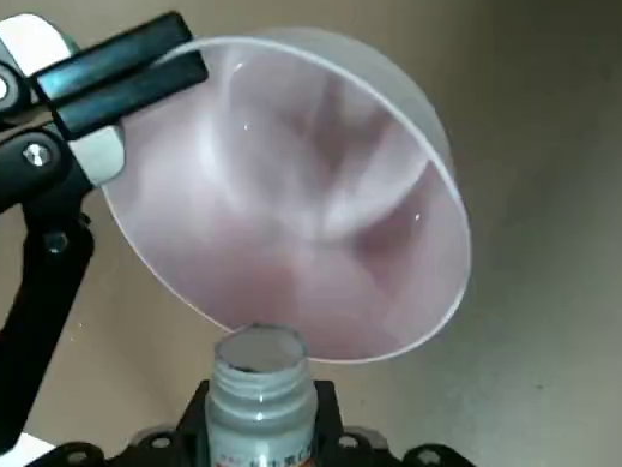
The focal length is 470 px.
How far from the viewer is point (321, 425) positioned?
0.389ft

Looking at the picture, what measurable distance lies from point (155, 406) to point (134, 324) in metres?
0.098

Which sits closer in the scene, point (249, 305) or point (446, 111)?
point (249, 305)

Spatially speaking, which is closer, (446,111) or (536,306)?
(446,111)

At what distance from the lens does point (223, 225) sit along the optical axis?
0.198 metres

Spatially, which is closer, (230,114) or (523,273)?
(230,114)

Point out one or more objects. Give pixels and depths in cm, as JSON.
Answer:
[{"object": "pink bowl", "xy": [305, 197], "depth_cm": 19.9}]

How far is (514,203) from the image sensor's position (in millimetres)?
315

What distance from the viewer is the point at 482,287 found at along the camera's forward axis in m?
0.340

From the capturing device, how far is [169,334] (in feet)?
1.422

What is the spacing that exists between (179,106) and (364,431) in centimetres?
12.5

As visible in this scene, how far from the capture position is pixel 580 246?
1.028 ft

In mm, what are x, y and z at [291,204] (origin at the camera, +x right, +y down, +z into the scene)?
(-8, -12, 201)

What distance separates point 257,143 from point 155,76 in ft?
0.263

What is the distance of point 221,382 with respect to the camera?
0.121 meters

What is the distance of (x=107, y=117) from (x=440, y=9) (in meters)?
0.246

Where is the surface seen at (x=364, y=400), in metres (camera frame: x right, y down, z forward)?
(0.047, 0.145, 0.400)

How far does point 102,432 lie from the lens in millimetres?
511
